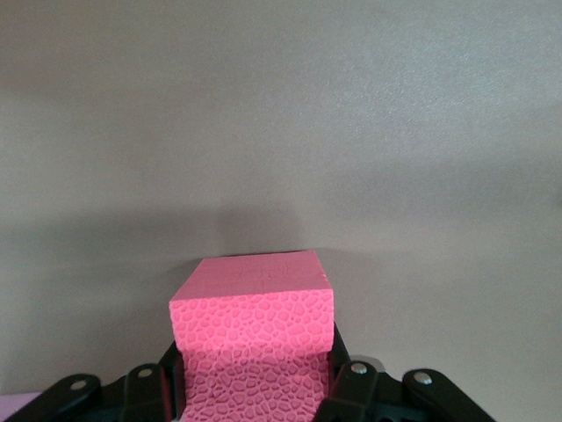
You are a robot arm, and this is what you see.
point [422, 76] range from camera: 18.0 cm
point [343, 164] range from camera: 18.6 cm
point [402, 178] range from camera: 18.8 cm
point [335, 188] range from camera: 18.8 cm
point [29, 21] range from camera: 17.5 cm
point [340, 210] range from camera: 19.0 cm
